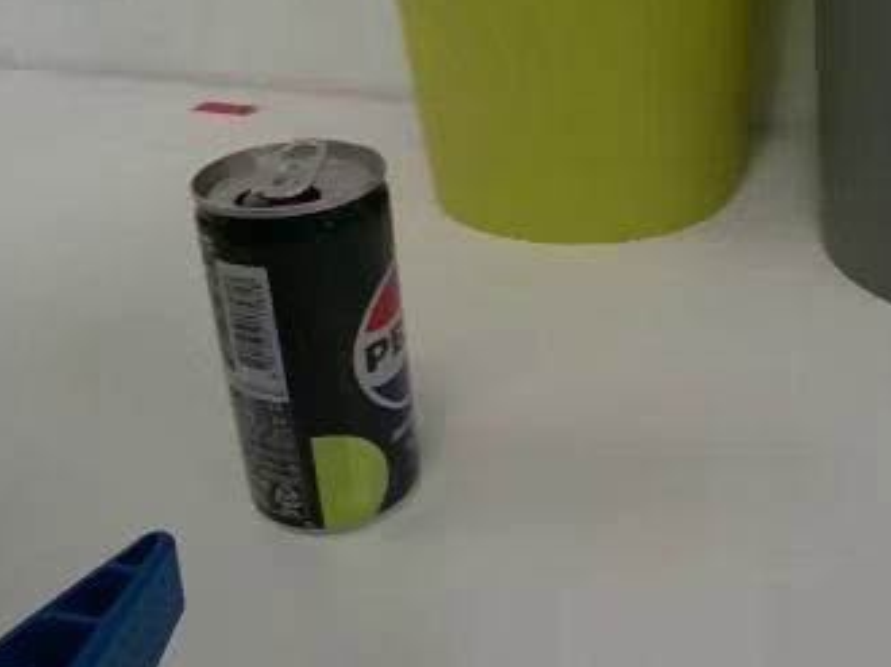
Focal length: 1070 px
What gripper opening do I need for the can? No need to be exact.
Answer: 5 cm
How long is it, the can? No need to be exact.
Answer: 11 cm
